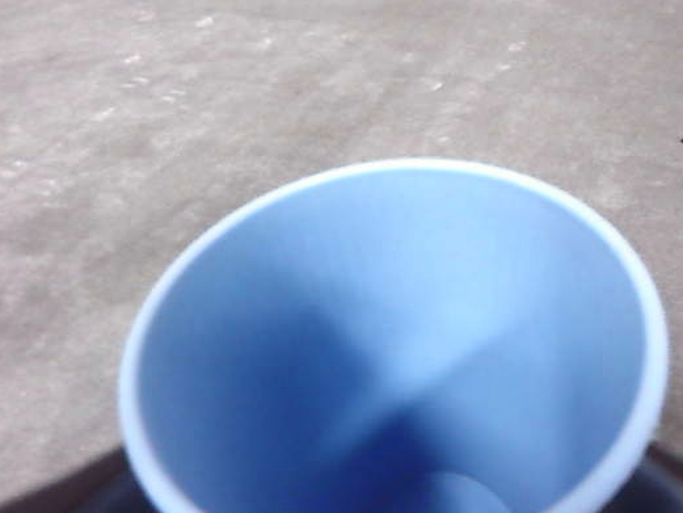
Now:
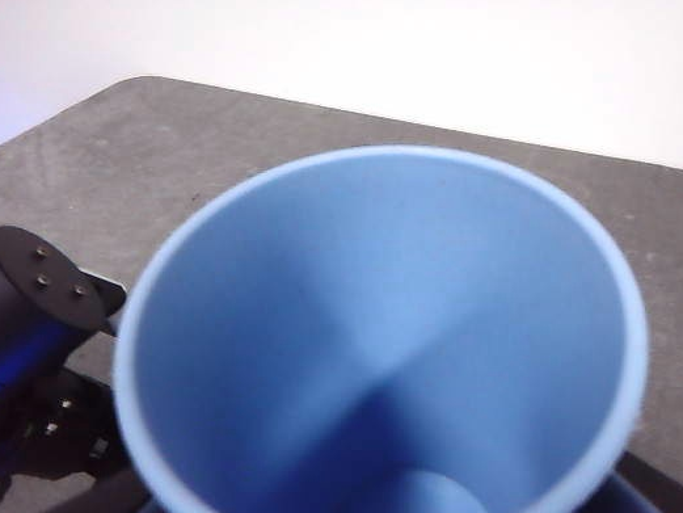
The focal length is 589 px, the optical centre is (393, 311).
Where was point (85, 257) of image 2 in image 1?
out of view
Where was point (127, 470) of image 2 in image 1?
on the gripper
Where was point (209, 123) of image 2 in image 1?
out of view
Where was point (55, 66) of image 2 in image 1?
out of view
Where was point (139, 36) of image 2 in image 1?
out of view
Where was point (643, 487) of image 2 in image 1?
on the gripper
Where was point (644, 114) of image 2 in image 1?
out of view
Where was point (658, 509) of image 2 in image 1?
on the gripper
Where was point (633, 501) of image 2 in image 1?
on the gripper
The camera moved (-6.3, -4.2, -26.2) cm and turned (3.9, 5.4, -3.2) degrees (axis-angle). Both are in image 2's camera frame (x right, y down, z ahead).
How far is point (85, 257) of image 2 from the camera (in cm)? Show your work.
Same point in image 1: out of view, so can't triangulate
Estimated depth ≈ 63.1 cm
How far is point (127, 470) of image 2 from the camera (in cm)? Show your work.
Same point in image 1: it moves with the camera, so can't triangulate
Estimated depth ≈ 9.8 cm
